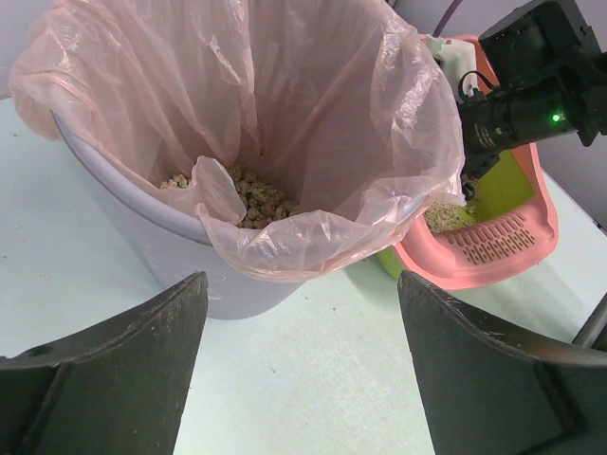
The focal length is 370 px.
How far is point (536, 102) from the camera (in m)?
0.328
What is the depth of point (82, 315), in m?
0.376
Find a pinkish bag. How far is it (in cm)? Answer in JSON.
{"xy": [325, 95], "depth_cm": 33.4}
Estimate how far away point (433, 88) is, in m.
0.254
